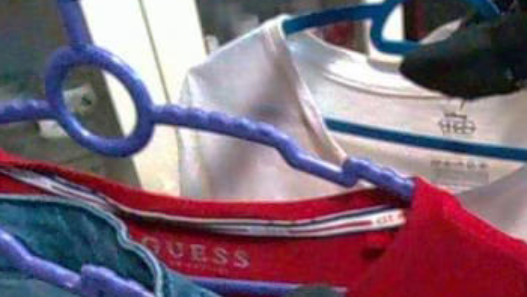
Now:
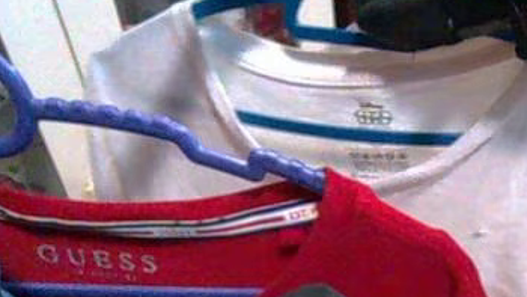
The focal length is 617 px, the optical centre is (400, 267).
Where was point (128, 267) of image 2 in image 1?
[221, 261]
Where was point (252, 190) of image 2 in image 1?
[342, 195]
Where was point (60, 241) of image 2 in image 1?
[161, 234]
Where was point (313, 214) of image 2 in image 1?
[400, 220]
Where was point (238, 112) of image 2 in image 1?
[326, 120]
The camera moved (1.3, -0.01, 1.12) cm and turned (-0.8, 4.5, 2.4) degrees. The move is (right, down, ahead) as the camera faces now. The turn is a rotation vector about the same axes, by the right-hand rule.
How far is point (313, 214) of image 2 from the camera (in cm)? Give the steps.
In image 1: (400, 220)
Lens distortion: small
Without the rotation = (400, 220) rotated by (0.8, -4.5, -2.4) degrees = (349, 212)
Shift in x = 349 − 313 = 36 px
Pixels from centre = 349 − 400 = -51 px
Depth = (focal length × move right − pixels from centre × move ahead) ÷ shift = (617 × 1.3 − (-51) × 1.12) ÷ 36 = (802.1 − (-57.12)) ÷ 36 = 859.22 ÷ 36 = 23.9 cm
